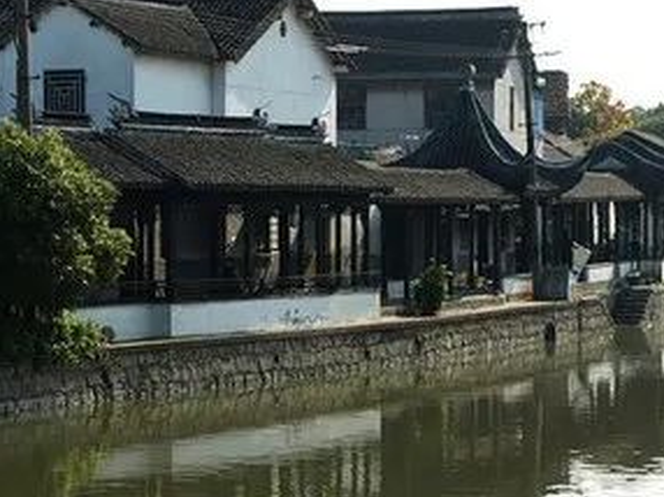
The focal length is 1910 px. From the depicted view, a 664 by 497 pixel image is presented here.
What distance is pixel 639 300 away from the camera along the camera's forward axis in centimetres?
5651

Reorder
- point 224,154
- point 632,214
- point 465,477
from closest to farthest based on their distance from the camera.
point 465,477 < point 224,154 < point 632,214

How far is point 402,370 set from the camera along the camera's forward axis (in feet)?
137

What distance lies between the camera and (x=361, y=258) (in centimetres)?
4628

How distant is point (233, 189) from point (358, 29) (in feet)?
115

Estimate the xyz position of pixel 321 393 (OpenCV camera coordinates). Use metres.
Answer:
(-0.21, 2.89, 38.02)

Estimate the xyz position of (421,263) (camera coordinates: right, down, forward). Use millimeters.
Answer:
(2413, 408, 51492)

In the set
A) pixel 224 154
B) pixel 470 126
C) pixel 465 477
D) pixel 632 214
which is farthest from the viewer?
pixel 632 214

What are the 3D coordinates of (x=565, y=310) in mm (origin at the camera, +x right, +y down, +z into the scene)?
(6164, 1625, 50365)

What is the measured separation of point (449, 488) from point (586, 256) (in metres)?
30.1

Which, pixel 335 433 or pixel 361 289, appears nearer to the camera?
pixel 335 433

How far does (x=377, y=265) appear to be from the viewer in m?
50.7

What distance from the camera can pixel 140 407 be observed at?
3432 cm

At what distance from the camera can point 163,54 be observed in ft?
153

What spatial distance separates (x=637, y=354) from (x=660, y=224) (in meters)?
18.7

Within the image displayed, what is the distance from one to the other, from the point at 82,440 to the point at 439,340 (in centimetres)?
1415

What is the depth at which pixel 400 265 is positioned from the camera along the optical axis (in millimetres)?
50337

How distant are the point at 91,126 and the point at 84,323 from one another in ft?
35.1

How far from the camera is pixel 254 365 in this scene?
3776 centimetres

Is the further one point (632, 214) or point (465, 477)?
point (632, 214)

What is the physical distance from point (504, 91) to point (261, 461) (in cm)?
4275

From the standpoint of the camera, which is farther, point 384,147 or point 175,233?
point 384,147

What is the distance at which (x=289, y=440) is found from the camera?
31894mm
